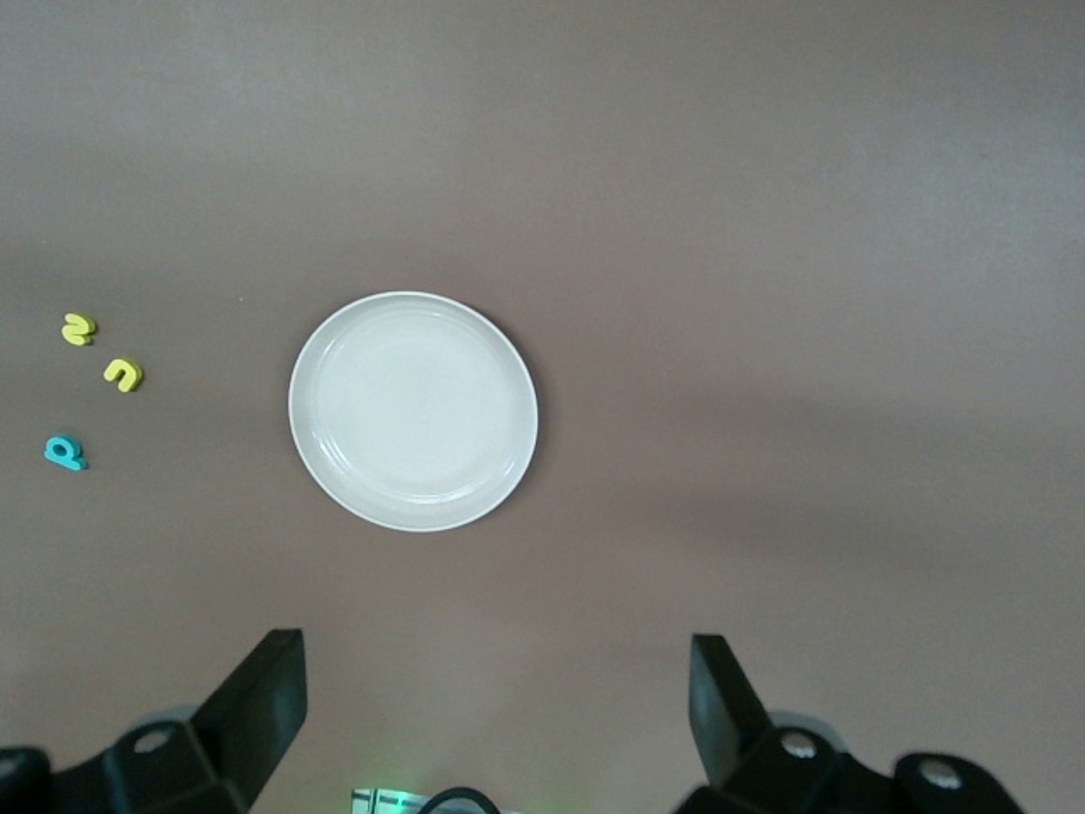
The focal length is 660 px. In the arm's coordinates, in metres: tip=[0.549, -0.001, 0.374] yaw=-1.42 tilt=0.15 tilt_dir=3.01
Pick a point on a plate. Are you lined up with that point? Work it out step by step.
Plate: pixel (412, 397)
Going straight down, the gripper lands at: (547, 364)
Error right in the picture: about -0.110 m
Error up in the picture: about -0.026 m
Picture right, in the arm's axes = (cos(yaw), sin(yaw)) = (cos(-1.42), sin(-1.42)) = (0.150, -0.989)
Picture up, in the arm's axes = (-sin(yaw), cos(yaw)) = (0.989, 0.150)
Move = error right * picture right + error up * picture up = -0.110 * (0.150, -0.989) + (-0.026) * (0.989, 0.150) = (-0.042, 0.105) m
Target = tip + move = (0.549, -0.001) + (-0.042, 0.105) = (0.507, 0.104) m
Distance to move = sqrt((-0.042)^2 + 0.105^2) = 0.113 m
Lined up (within 0.02 m)? 0.113 >= 0.02, so no
